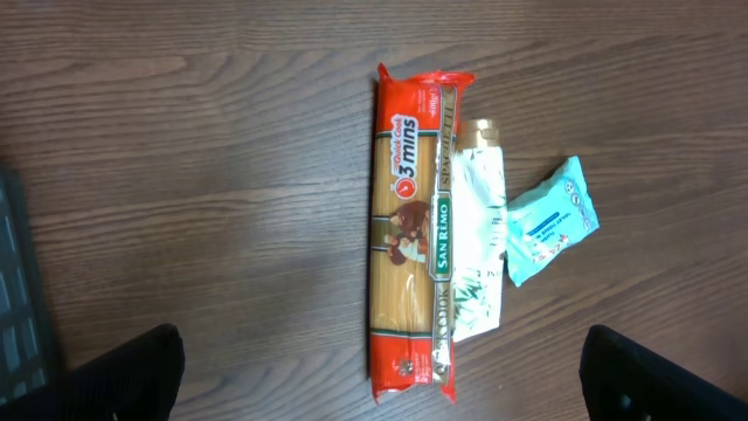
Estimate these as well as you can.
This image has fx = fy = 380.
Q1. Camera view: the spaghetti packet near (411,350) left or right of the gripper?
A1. right

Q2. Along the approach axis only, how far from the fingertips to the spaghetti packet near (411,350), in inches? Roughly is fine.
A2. 7

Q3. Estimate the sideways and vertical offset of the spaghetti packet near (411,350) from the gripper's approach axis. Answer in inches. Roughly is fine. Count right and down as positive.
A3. (1, 7)

